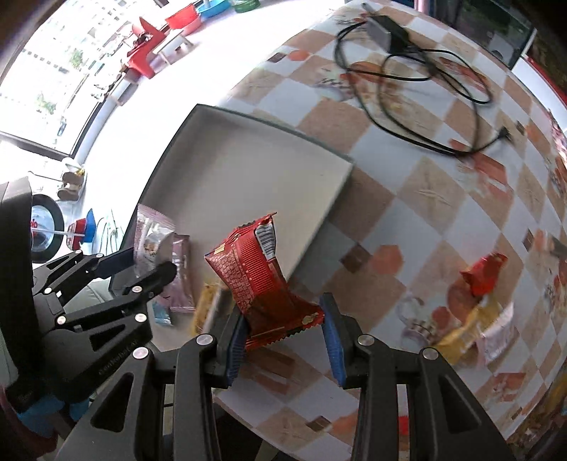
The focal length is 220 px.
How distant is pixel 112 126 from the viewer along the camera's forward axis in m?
1.30

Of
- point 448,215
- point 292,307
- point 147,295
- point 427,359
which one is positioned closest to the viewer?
point 427,359

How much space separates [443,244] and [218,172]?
0.841 ft

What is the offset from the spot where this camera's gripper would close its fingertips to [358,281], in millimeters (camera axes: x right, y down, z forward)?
(68, 1, 67)

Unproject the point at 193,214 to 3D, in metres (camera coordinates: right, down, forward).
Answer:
(-0.106, -0.032, 0.240)

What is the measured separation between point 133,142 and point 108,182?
359 millimetres

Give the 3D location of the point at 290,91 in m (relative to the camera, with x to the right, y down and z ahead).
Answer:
(0.008, -0.186, 0.226)

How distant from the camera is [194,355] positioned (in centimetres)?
6.6

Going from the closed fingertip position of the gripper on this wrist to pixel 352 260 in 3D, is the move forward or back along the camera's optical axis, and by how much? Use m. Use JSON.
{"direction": "forward", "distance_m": 0.070}

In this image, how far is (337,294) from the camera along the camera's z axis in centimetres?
20.1

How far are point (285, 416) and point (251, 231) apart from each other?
0.784ft

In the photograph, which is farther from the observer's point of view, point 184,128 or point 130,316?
point 184,128

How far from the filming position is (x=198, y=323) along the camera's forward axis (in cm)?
21.1

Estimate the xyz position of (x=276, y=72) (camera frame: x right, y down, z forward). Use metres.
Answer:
(-0.010, -0.231, 0.233)

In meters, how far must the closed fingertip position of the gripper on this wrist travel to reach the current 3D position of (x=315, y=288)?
0.08

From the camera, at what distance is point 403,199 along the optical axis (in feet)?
0.62

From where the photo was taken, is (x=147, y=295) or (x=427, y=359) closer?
(x=427, y=359)

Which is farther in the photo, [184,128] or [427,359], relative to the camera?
[184,128]

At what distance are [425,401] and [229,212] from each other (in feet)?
0.74

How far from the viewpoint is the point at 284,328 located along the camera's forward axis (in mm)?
98

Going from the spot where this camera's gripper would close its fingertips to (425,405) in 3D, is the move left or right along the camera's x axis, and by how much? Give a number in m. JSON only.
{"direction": "right", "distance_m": 0.044}

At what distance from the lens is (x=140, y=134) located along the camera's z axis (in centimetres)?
112.7

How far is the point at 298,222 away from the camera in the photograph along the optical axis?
0.21 metres

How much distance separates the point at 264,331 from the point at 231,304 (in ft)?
0.36

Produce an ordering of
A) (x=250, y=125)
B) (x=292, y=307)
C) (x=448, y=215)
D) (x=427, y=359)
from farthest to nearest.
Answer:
(x=250, y=125) → (x=448, y=215) → (x=292, y=307) → (x=427, y=359)

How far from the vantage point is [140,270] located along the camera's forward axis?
16.2 centimetres

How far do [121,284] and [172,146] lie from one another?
0.684 feet
